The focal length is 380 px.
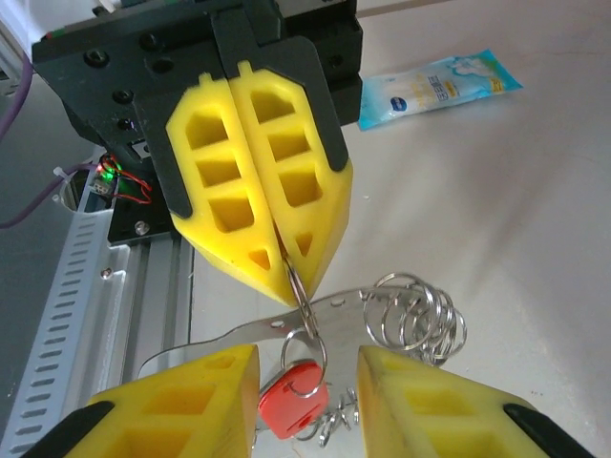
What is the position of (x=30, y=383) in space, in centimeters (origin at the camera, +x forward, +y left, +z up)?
(28.2, 20.8, -11.7)

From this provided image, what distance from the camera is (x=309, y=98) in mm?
103

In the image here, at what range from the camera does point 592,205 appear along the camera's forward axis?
312 millimetres

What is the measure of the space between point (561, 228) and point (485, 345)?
5.00 inches

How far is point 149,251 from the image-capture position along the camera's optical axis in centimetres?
34.7

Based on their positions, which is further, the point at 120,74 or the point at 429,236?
the point at 429,236

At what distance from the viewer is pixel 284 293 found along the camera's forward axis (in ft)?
0.325

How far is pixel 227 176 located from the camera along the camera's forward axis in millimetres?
105

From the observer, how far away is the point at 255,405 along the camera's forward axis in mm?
90

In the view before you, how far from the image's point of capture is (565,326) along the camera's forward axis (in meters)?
0.256

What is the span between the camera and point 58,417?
26.3 cm

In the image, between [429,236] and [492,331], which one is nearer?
[492,331]

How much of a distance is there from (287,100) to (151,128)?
0.125 feet

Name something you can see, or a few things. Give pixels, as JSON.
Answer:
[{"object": "red key", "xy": [289, 402]}]

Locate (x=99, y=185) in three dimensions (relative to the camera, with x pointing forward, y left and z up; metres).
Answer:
(0.365, 0.200, 0.043)

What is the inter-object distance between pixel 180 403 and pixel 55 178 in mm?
434

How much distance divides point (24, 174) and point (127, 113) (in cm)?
41.7

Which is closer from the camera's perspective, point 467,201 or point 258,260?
point 258,260
